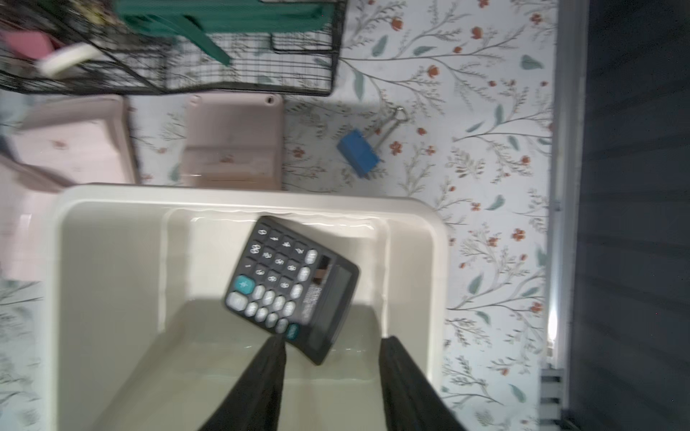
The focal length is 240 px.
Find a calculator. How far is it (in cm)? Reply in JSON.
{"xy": [293, 282], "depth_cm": 29.1}
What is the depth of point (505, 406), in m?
0.331
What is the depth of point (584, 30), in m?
0.340
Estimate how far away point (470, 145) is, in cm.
32.3
